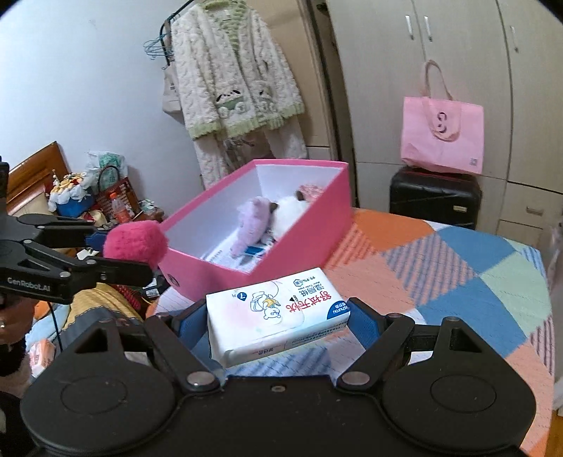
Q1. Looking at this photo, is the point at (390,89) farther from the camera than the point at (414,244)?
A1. Yes

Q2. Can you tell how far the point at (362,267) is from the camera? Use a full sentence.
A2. In this image, the depth of the point at (362,267) is roughly 0.371 m.

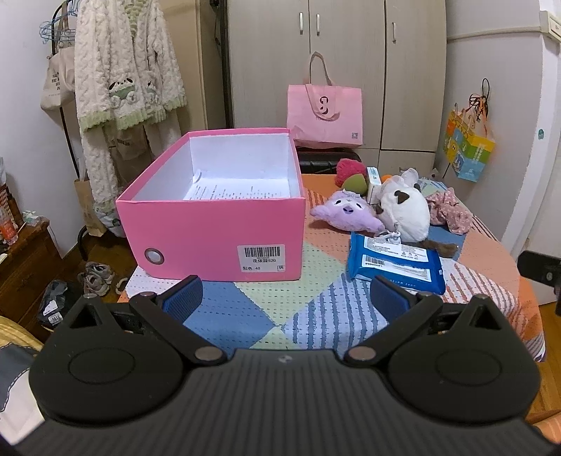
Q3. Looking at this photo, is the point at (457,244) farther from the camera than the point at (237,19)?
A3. No

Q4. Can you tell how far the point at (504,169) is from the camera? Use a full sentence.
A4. In this image, the depth of the point at (504,169) is roughly 0.687 m.

